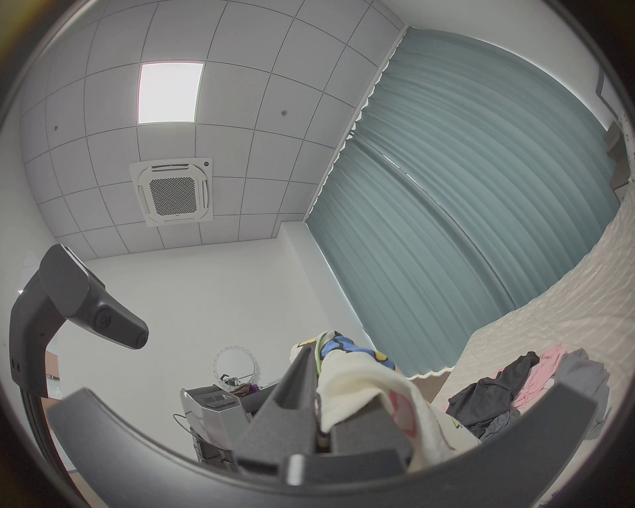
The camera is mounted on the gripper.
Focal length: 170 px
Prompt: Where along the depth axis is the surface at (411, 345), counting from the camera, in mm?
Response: About 1662 mm.

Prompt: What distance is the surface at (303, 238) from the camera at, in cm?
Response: About 281.1 cm.

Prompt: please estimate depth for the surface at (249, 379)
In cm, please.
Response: About 158.2 cm.

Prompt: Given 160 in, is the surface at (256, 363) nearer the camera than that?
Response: Yes.

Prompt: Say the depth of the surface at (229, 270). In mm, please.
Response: About 2346 mm.

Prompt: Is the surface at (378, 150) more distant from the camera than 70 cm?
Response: Yes.

